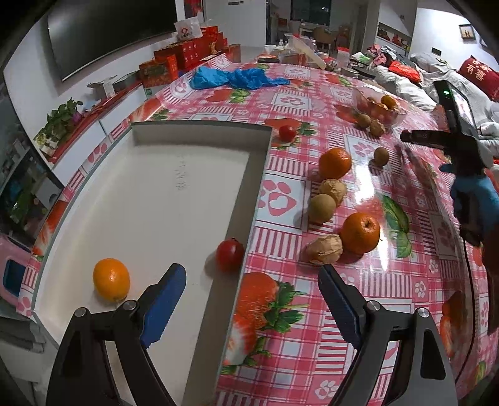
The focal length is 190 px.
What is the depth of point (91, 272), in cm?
14.0
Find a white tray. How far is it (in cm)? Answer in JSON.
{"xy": [175, 188], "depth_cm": 19.7}
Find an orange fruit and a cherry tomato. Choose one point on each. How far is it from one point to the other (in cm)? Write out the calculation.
Orange fruit: at (111, 278), depth ≈ 11.1 cm
Cherry tomato: at (229, 254), depth ≈ 14.2 cm
Offset in the image plane ≈ 9.1 cm
Depth offset = 14.2 - 11.1 = 3.1 cm
Distance = √(offset in the image plane² + depth offset²) = √(9.1² + 3.1²) = 9.6 cm
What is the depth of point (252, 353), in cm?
11.6
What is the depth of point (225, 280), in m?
0.146
